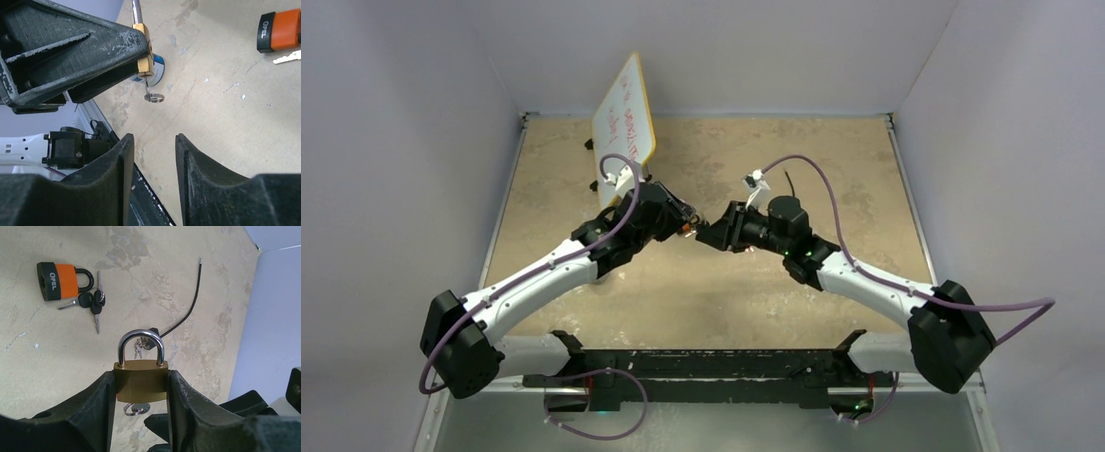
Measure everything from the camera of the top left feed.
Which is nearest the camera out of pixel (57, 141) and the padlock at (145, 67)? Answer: padlock at (145, 67)
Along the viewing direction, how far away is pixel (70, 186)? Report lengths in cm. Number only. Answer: 4.4
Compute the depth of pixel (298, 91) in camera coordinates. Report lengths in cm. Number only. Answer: 23.1
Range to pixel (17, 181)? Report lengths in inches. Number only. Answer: 1.4
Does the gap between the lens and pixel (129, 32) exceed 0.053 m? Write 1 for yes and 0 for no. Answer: 1
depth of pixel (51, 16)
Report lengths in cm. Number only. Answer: 12.7
